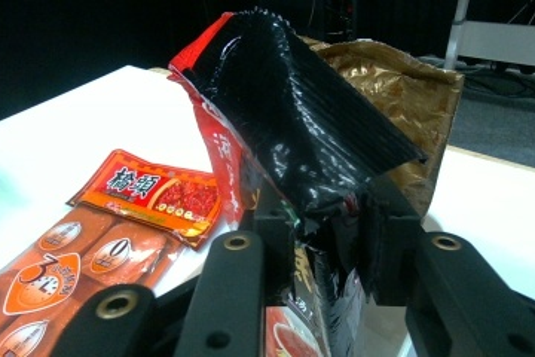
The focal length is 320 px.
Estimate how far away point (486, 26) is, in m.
1.315
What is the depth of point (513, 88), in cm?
165.7
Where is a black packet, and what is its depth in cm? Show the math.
Position in the image: (311, 127)
Endpoints: (251, 151), (336, 73)
Size in pixels = sqrt((336 - 251)^2 + (151 - 73)^2) = 115 px
Physical size: about 3.1 cm
Distance from the camera = focal length * physical size / size in pixels = 320 * 3.1 / 115 = 8.6 cm
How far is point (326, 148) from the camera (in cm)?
7.8
